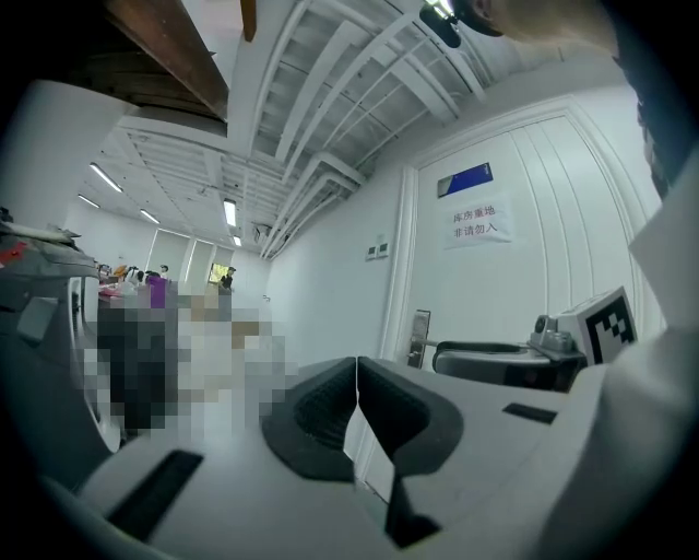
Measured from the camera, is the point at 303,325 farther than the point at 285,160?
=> Yes.
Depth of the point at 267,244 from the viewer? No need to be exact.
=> 12 ft.
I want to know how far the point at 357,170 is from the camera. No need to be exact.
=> 5 ft.
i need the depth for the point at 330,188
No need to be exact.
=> 5 ft.
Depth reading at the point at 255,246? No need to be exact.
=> 13 ft.
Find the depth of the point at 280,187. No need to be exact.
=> 7 ft.
